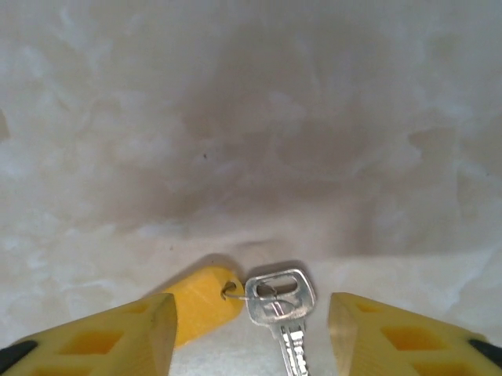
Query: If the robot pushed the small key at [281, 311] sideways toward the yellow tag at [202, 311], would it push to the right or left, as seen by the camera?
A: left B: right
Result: A
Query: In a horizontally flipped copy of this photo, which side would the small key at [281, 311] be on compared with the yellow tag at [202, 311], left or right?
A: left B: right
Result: A
